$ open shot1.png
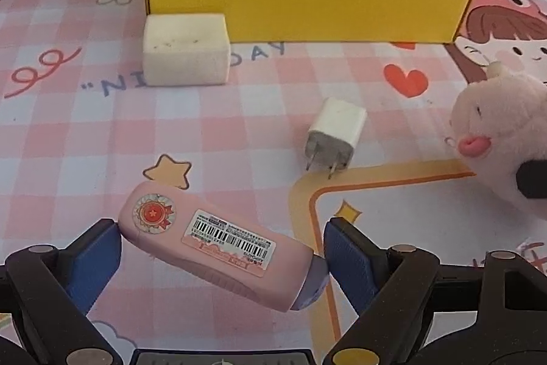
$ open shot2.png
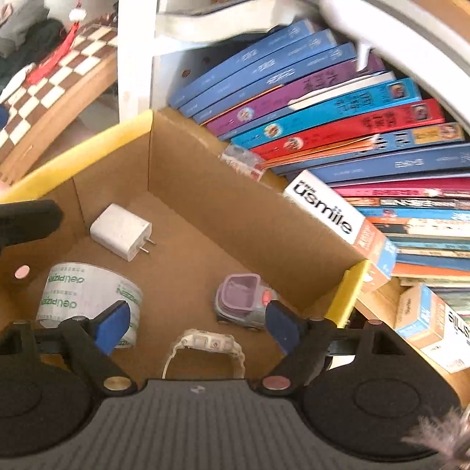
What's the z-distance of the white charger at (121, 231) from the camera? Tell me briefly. It's 26.3 centimetres away.
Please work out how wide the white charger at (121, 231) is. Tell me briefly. Approximately 5.6 centimetres.
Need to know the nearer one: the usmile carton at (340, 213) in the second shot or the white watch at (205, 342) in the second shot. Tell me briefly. Looks like the white watch.
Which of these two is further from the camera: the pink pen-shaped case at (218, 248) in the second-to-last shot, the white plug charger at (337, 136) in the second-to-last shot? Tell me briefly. The farther one is the white plug charger.
